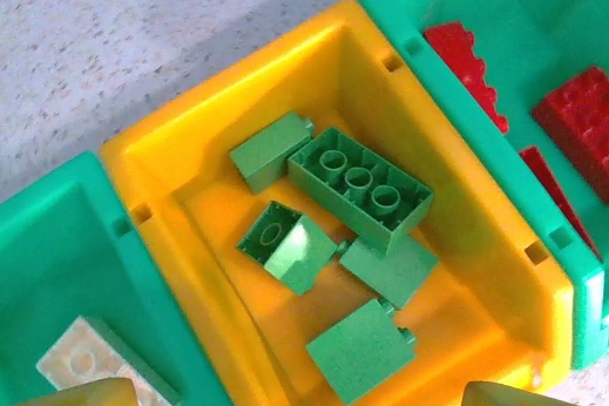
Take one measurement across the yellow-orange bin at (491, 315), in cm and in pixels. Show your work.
Physical span ≈ 11.9 cm
Edge pixels: (205, 346), (481, 164)
Span in the image = √((481 − 205)² + (346 − 164)²) = 331 px
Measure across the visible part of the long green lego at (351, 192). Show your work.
Physical span ≈ 3.5 cm
Edge pixels: (334, 214), (381, 157)
Span in the image = √((381 − 334)² + (214 − 157)²) = 74 px
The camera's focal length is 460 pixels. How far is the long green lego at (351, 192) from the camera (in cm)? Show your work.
Depth = focal length × physical span ÷ span in the image = 460 × 3.5 ÷ 74 = 21.8 cm
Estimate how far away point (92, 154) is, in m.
0.176
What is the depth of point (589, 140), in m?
0.223
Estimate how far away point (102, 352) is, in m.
0.216
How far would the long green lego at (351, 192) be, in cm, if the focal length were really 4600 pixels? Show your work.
Depth = focal length × physical span ÷ span in the image = 4600 × 3.5 ÷ 74 = 217.6 cm
